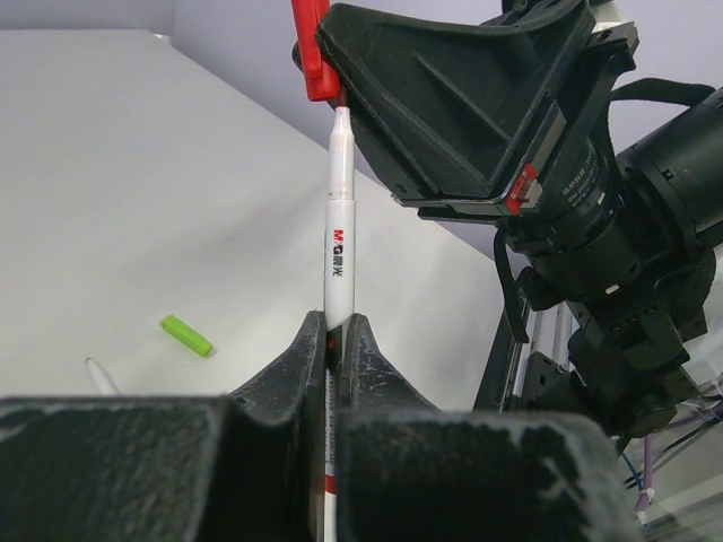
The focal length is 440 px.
> I need to know which of the spot at pixel (600, 366) and the spot at pixel (578, 280) is farther from the camera.
spot at pixel (600, 366)
> Along the viewing direction, how far away is the spot at pixel (105, 364) in metres? Roughly is fine. Number only.
0.30
> Which of the spot at pixel (23, 287) and the spot at pixel (383, 270) is at the front, depth-wise?
spot at pixel (23, 287)
